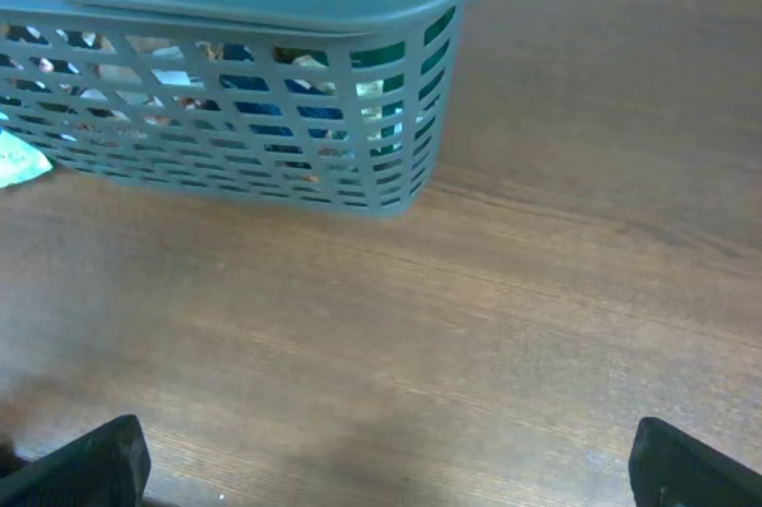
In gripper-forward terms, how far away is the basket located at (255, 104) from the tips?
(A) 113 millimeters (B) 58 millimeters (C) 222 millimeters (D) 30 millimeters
C
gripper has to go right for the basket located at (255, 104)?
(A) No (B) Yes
A
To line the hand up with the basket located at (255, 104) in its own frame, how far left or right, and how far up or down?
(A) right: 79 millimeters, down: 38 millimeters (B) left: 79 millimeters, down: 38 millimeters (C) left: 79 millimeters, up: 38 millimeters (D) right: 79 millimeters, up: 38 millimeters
C
